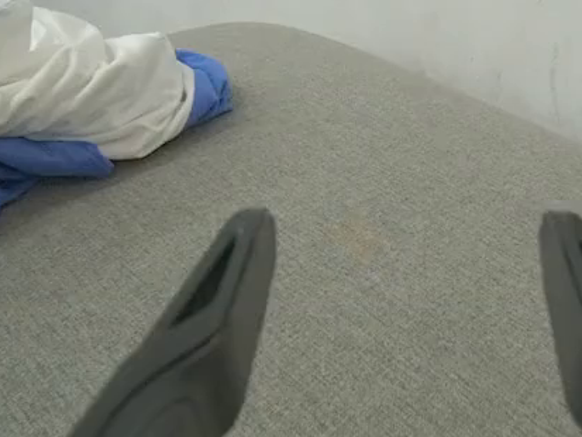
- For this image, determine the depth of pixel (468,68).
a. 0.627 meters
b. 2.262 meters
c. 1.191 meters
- a
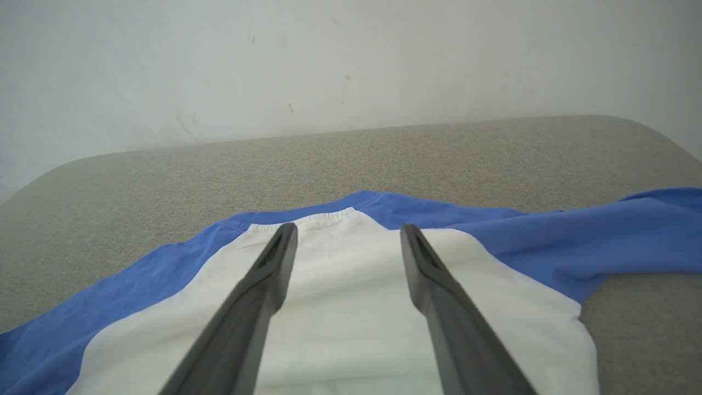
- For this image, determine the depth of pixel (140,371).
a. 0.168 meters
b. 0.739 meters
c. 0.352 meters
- a
